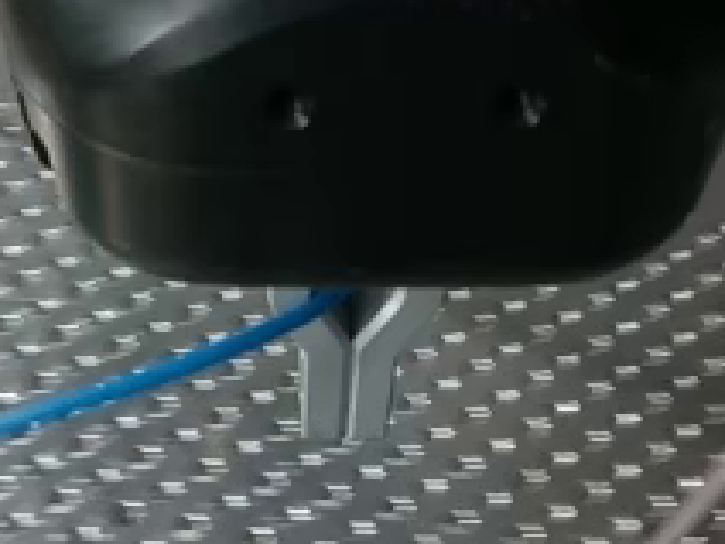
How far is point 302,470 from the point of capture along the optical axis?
32.0 cm

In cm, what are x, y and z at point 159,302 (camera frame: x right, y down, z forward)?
(-7.0, 1.0, 35.5)

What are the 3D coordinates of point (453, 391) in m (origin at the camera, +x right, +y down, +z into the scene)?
(0.030, 0.040, 0.348)

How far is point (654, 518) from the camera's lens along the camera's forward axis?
0.329m

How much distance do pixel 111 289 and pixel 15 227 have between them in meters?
0.045

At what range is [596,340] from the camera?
37.2 cm

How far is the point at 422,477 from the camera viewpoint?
1.068ft

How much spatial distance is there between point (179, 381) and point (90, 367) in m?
0.030

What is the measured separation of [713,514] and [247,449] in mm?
146

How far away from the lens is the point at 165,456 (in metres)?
0.315

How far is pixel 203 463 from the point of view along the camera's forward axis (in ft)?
1.040

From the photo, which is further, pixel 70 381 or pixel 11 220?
pixel 11 220

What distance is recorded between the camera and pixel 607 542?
1.052 feet

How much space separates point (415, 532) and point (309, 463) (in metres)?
0.039

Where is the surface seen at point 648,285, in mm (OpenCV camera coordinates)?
(103, 5, 393)

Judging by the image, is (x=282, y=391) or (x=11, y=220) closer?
(x=282, y=391)

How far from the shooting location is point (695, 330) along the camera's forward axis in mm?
382

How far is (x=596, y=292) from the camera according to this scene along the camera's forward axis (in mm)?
387

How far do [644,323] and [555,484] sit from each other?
79mm

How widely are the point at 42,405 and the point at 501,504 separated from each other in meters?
0.145
